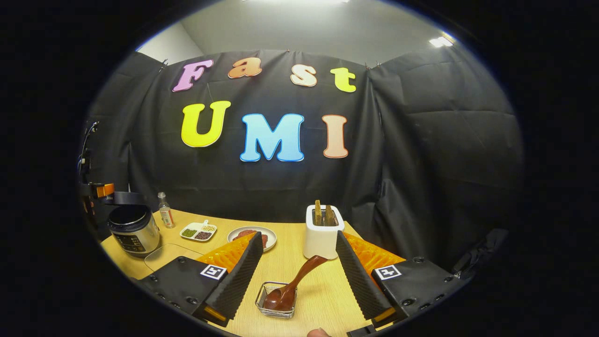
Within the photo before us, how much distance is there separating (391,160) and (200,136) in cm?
121.0

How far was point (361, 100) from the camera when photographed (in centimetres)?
92.1

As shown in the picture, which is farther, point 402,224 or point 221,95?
point 221,95

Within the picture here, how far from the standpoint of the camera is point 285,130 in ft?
2.775

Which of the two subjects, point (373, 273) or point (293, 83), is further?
point (293, 83)

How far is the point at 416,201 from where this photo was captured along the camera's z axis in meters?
0.622

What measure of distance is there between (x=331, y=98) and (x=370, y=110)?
30.2cm

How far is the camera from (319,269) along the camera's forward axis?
1.246 ft

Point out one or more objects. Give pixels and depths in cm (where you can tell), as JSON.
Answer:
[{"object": "counter", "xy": [323, 299]}, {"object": "small clear square dish", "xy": [276, 312]}, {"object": "white holder", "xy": [322, 239], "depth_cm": 40.5}]

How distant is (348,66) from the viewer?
0.900 metres

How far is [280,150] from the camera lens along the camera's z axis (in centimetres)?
85.0

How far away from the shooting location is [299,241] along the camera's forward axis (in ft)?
1.852

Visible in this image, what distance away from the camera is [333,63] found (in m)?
0.878

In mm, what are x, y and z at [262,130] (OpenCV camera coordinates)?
(-222, -271, 827)

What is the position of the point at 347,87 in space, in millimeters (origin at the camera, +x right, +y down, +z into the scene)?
(349, -706, 906)

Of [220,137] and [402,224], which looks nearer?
[402,224]

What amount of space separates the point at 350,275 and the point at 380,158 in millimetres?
964

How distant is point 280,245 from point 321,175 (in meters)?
0.519
